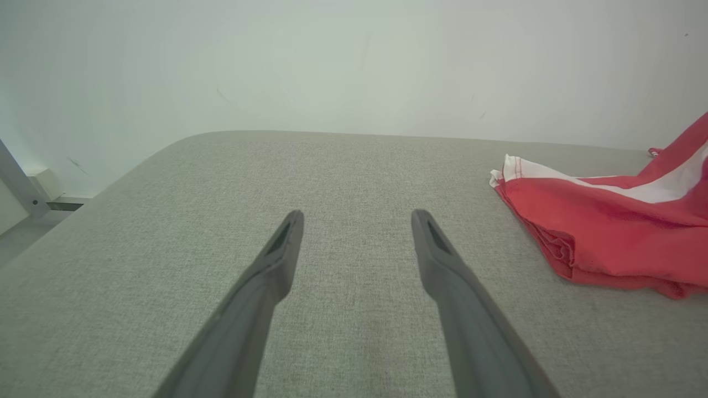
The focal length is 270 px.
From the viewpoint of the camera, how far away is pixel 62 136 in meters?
0.637

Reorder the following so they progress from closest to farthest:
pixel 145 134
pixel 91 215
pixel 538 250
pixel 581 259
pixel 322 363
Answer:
pixel 322 363
pixel 581 259
pixel 538 250
pixel 91 215
pixel 145 134

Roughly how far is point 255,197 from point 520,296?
263 millimetres

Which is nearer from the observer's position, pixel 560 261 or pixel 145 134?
pixel 560 261

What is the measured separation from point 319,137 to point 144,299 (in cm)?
33.3

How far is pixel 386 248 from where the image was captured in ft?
0.774

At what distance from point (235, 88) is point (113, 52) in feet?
0.868

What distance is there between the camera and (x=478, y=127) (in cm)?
63.8

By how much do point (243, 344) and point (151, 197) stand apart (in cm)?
31.7

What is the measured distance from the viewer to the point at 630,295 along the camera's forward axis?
20.3 centimetres

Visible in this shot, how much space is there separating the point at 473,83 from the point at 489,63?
48 millimetres

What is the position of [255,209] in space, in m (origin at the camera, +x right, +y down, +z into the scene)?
(-0.100, -0.002, 0.274)

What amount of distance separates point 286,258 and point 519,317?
18.6cm

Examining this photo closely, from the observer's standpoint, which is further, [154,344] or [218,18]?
[218,18]

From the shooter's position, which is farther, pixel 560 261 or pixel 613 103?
pixel 613 103

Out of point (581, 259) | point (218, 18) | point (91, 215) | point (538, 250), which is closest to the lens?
point (581, 259)

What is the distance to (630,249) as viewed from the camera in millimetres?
207

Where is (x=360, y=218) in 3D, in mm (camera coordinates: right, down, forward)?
(7, 7, 265)

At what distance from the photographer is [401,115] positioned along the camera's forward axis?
628mm

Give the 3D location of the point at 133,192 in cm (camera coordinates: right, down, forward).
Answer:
(-26.3, -2.3, 31.1)

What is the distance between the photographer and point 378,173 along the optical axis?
1.101 ft

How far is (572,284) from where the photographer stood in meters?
0.210

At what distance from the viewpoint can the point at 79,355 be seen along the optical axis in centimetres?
16.1
